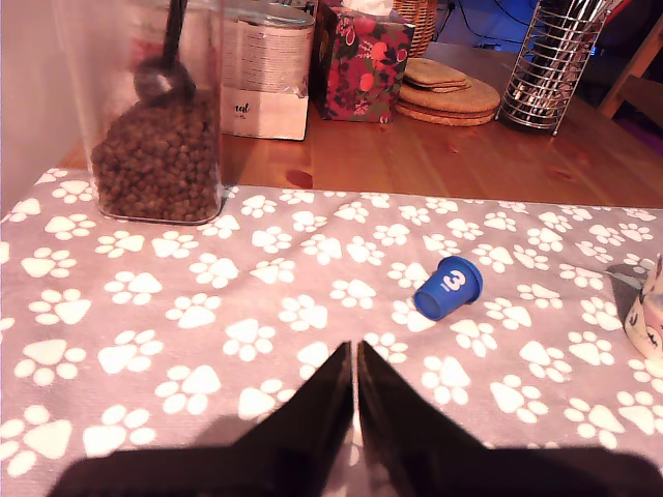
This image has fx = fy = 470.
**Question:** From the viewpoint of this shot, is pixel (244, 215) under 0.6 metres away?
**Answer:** Yes.

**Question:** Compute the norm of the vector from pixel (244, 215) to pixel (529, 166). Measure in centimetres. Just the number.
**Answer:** 30.9

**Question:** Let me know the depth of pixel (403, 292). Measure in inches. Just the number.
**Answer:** 12.2

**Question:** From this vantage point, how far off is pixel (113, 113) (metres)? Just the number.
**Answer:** 0.265

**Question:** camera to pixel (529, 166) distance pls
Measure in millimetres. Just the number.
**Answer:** 486

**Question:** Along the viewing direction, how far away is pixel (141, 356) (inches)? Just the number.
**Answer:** 9.6

